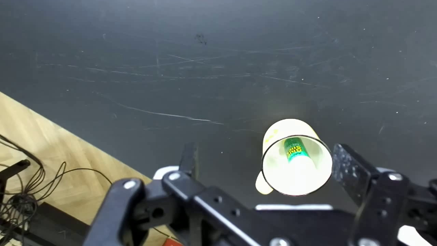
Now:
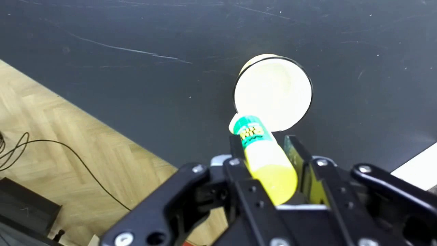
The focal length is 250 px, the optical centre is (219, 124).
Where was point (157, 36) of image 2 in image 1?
[192, 103]
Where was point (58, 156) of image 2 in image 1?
[92, 181]
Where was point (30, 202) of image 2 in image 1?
[67, 225]
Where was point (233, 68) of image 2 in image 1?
[261, 127]
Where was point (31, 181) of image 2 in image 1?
[68, 205]
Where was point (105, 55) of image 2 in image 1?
[147, 120]
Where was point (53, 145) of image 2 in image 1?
[87, 171]
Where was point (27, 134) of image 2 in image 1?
[64, 163]
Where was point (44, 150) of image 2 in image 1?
[78, 176]
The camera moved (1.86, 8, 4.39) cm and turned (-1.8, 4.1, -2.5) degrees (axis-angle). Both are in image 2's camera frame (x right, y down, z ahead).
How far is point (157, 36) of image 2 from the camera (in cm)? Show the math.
In image 1: (192, 103)
Lens distortion: small
Without the rotation = (192, 103) rotated by (1.8, -4.1, 2.5) degrees = (175, 93)
Shift in y = 93 − 36 = 57 px
Pixels from centre = 93 − 124 = -31 px
Depth = (focal length × move down − pixels from centre × move ahead) / shift = (250 × 8 − (-31) × 4.39) / 57 = (2000 − (-136.09)) / 57 = 2136.09 / 57 = 37.5 cm
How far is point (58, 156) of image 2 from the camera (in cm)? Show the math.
In image 1: (92, 181)
Lens distortion: small
Without the rotation = (92, 181) rotated by (1.8, -4.1, 2.5) degrees = (67, 169)
Shift in y = 169 − 156 = 13 px
Pixels from centre = 169 − 124 = 45 px
Depth = (focal length × move down − pixels from centre × move ahead) / shift = (250 × 8 − 45 × 4.39) / 13 = (2000 − 197.55) / 13 = 1802.45 / 13 = 138.7 cm
